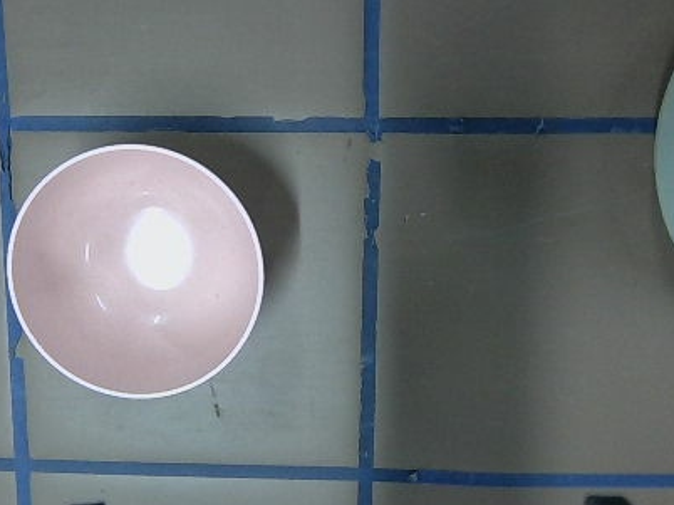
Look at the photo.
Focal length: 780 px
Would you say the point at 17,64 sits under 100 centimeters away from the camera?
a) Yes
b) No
a) Yes
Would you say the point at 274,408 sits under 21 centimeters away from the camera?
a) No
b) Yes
a) No
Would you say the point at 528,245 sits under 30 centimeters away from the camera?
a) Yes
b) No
b) No
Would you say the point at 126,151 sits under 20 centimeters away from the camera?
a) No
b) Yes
a) No
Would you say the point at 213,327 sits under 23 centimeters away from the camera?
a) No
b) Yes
a) No
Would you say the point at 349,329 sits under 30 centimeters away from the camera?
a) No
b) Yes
a) No
